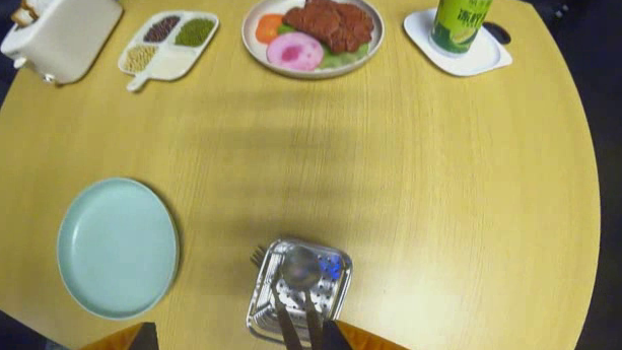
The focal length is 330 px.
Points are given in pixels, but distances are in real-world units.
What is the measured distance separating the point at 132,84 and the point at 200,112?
0.13 m

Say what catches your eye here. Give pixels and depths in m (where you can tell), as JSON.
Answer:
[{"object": "white toaster", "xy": [63, 27], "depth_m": 0.399}, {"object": "round wooden table", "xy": [416, 169], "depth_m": 0.390}, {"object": "green bottle", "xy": [463, 2], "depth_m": 0.301}, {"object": "fork", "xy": [258, 262]}, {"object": "pale green plate", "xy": [118, 247], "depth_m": 0.375}, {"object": "wire cutlery holder", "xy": [298, 292]}]

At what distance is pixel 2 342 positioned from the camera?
651 mm

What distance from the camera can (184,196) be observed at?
39.8cm

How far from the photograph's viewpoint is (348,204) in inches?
15.08

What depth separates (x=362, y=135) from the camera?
408 mm

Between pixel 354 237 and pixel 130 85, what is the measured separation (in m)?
0.41

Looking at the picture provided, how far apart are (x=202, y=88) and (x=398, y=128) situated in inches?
10.92

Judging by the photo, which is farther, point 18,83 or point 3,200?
point 18,83

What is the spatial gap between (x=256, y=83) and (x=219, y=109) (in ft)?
0.21

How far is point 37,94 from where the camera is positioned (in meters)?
0.49

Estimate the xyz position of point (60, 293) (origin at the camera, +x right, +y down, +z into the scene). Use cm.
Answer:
(-36.8, 20.2, 36.3)

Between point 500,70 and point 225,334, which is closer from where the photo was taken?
point 225,334

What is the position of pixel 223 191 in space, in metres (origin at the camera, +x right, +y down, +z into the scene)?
(-0.107, 0.022, 0.398)

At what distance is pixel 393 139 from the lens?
404 millimetres

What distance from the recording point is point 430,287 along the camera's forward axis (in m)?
0.35

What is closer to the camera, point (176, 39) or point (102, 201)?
point (102, 201)

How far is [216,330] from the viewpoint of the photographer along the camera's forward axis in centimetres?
34.4
